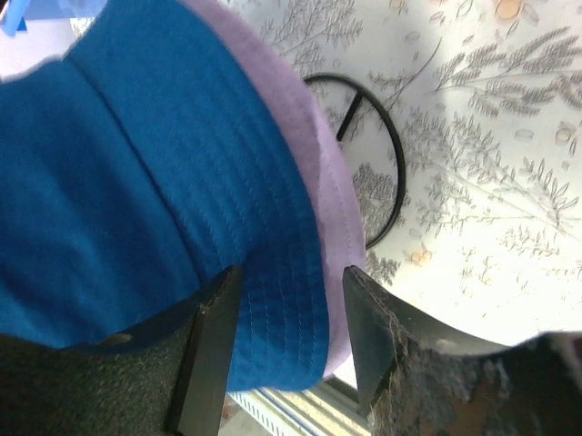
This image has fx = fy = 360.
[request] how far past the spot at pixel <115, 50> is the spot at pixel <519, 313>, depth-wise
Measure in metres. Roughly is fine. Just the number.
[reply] 0.07
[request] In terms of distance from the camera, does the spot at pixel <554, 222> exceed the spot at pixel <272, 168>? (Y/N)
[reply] Y.
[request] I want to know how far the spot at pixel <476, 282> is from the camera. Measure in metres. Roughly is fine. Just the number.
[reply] 0.22
